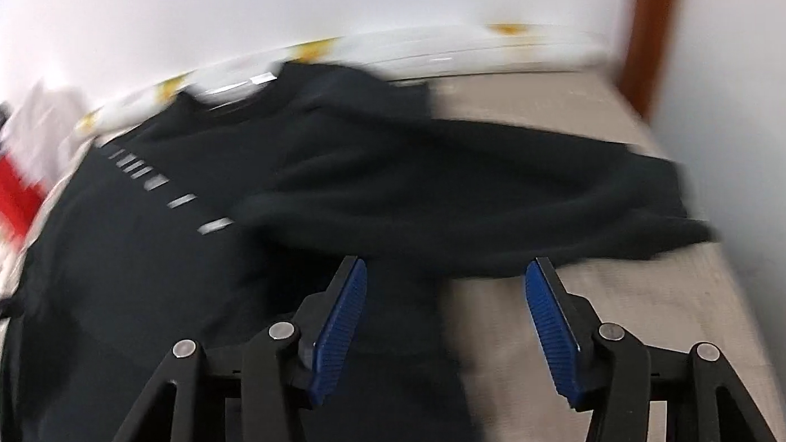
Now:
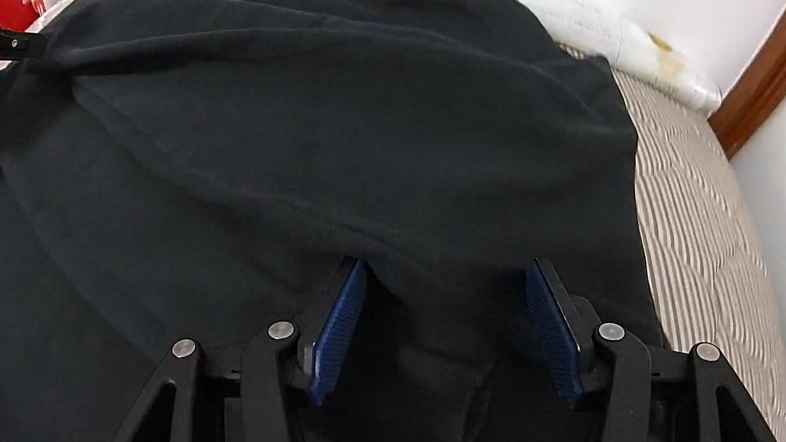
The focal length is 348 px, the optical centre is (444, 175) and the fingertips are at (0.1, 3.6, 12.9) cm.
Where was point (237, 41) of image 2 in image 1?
[174, 190]
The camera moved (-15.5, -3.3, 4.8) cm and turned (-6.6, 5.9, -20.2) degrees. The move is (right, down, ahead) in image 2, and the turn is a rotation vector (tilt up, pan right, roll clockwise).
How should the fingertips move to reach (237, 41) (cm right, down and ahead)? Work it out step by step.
Same point in image 1: (174, 190)
Lens distortion: too large to triangulate
Estimated depth ≈ 16.0 cm
Right of the camera ≈ -11.7 cm
Down from the camera ≈ -7.5 cm
From the fingertips = (right, down, depth) - fingertips = (-11.7, -7.5, 16.0) - (0.1, 3.6, 12.9) = (-11.8, -11.1, 3.1) cm
Between the fingers? no
